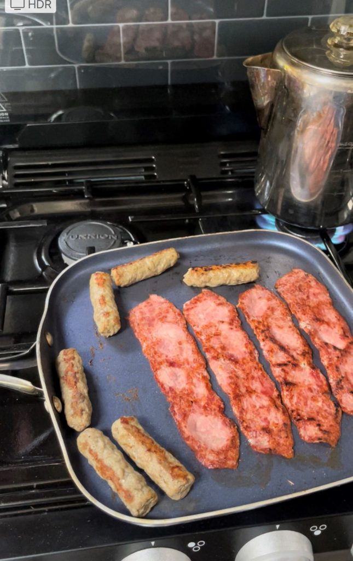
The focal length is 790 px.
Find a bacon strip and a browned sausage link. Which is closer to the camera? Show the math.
Bacon strip: at (186, 382), depth ~ 74.9 cm
Browned sausage link: at (116, 471), depth ~ 66.5 cm
Comparison: 66.5 < 74.9
Closer to the camera: browned sausage link
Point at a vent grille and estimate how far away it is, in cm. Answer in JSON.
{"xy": [75, 168], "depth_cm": 93.8}
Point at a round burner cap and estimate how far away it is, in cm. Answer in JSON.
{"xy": [88, 239], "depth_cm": 85.7}
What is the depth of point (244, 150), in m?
0.978
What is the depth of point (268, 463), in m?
0.696
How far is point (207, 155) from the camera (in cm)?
97.1
